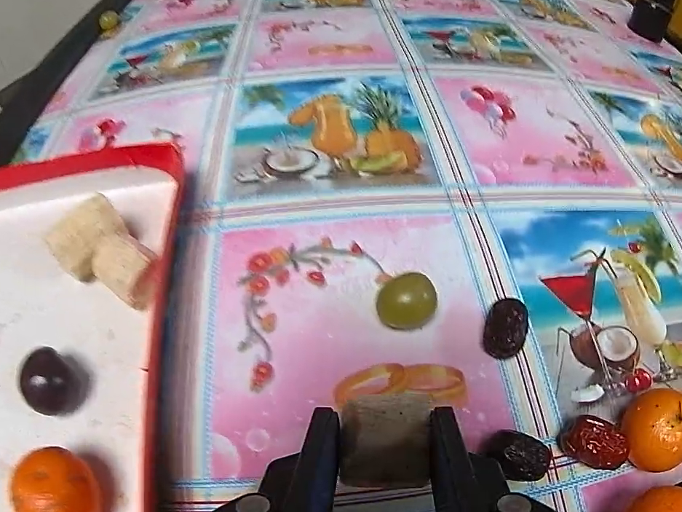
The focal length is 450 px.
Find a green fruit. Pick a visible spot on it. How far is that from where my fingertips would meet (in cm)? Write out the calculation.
Where the fingertips would meet: at (380, 421), depth ≈ 13.1 cm
Green fruit: at (405, 302), depth ≈ 18.7 cm
Forward = object depth - fingertip depth = 18.7 - 13.1 = 5.6 cm
Right of the fingertips ≈ 1.0 cm
Down from the fingertips ≈ -3.6 cm
Distance = √(forward² + right² + down²) = √(5.6² + 1.0² + (-3.6)²) = 6.7 cm
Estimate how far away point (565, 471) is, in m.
0.167
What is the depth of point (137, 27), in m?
0.388
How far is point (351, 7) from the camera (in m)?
0.410
